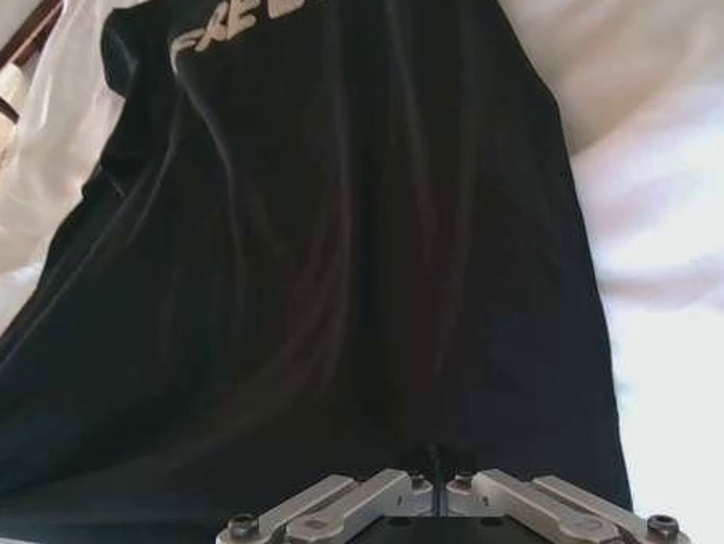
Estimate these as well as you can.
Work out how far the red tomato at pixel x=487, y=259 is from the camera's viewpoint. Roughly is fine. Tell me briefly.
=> I can't spot any red tomato.
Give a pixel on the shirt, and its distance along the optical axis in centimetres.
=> x=330, y=250, 36 cm
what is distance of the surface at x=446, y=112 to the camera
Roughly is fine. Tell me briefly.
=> Somewhere near 33 cm.
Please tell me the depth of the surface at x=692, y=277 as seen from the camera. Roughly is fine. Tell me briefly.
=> 23 cm.
